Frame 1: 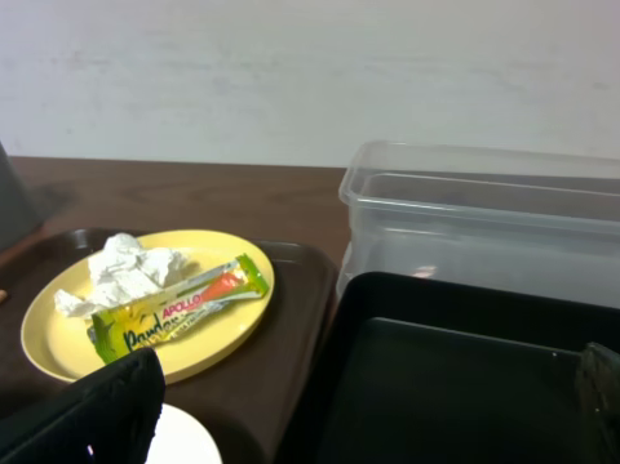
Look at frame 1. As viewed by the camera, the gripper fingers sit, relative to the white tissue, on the right.
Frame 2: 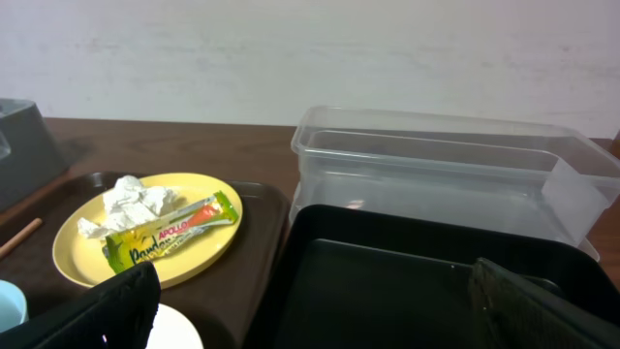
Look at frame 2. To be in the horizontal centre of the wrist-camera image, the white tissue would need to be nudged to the right.
